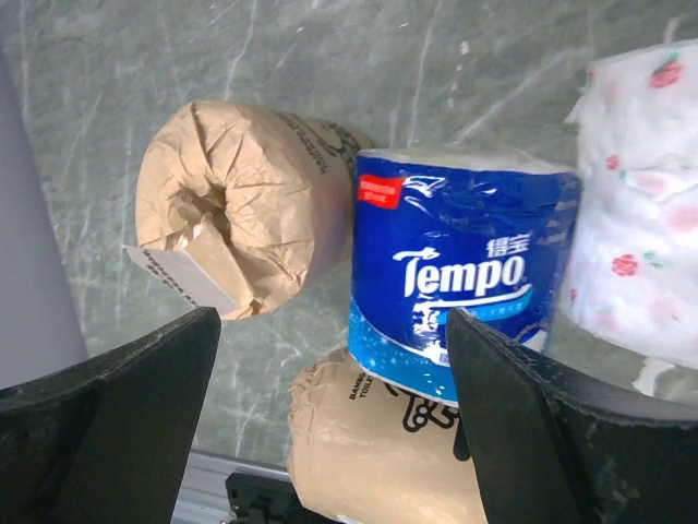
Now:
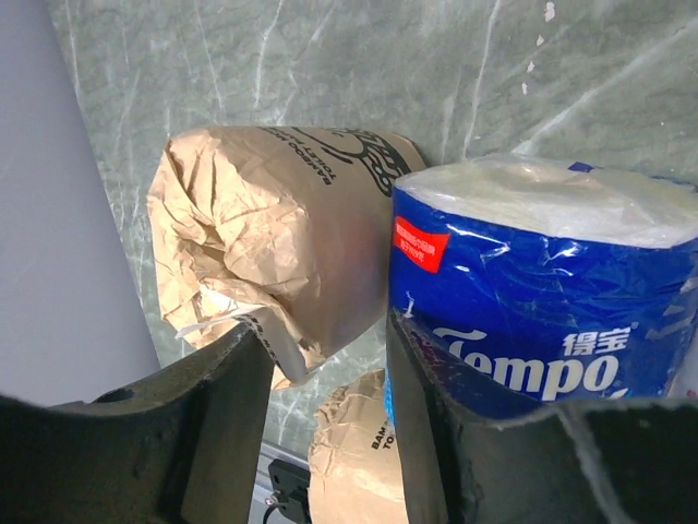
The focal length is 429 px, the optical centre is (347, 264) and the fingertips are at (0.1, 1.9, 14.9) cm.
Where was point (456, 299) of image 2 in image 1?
[410, 226]
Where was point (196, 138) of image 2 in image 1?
[227, 114]
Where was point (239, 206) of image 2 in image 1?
[255, 179]
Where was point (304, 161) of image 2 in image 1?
[307, 150]
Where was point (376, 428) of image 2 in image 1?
[352, 383]
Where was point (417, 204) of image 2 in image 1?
[379, 160]
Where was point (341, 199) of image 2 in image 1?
[330, 183]
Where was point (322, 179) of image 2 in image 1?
[318, 167]
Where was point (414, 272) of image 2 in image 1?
[377, 213]
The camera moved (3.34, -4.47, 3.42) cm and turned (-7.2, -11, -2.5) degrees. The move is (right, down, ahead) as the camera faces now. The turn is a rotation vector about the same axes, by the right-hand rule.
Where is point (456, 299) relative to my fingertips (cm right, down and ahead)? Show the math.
Same point in image 1: (410, 226)
Lens distortion: small
With the camera's turn undone = (410, 226) rotated by (7.2, 11, 2.5) degrees = (503, 172)
Parallax in y = 172 - 299 = -127 px
Pixels from centre = 172 - 264 = -92 px
Depth = (focal length * move down - pixels from centre * move ahead) / parallax = (429 * (-4.47) - (-92) * 3.42) / (-127) = (-1917.63 - (-314.64)) / (-127) = -1602.99 / (-127) = 12.6 cm
Right of the camera = (x - centre x) * depth / focal length = (456 - 347) * 12.6 / 429 = 3.2 cm
Down from the camera = (y - centre y) * depth / focal length = (299 - 264) * 12.6 / 429 = 1.0 cm
Offset = (right, down, depth) - fingertips = (3.2, 1.0, 12.6) - (0.1, 1.9, 14.9) = (3.1, -0.9, -2.3) cm
Would closing now pinch that exact spot? no
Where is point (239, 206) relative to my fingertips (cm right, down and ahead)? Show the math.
Same point in image 1: (255, 179)
Lens distortion: small
With the camera's turn undone = (255, 179) rotated by (7.2, 11, 2.5) degrees = (342, 121)
Parallax in x = 342 - 239 = 103 px
Pixels from centre = 342 - 347 = -5 px
Depth = (focal length * move right - pixels from centre * move ahead) / parallax = (429 * 3.34 - (-5) * 3.42) / 103 = (1432.86 - (-17.1)) / 103 = 1449.96 / 103 = 14.1 cm
Right of the camera = (x - centre x) * depth / focal length = (239 - 347) * 14.1 / 429 = -3.5 cm
Down from the camera = (y - centre y) * depth / focal length = (206 - 264) * 14.1 / 429 = -1.9 cm
Offset = (right, down, depth) - fingertips = (-3.5, -1.9, 14.1) - (0.1, 1.9, 14.9) = (-3.6, -3.8, -0.8) cm
Would closing now pinch that exact spot? no
